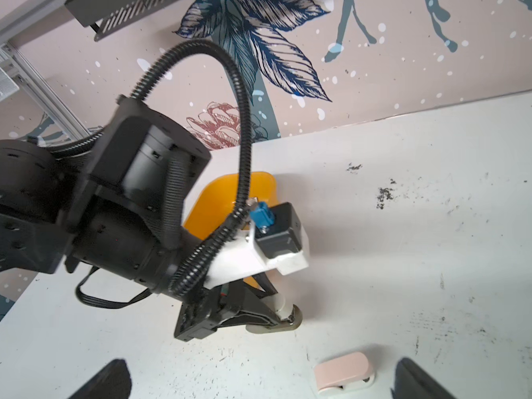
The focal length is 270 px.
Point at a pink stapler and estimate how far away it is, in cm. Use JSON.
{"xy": [343, 372], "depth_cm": 28.5}
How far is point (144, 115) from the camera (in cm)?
17.6
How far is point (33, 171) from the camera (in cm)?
18.0
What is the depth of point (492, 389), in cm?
26.3
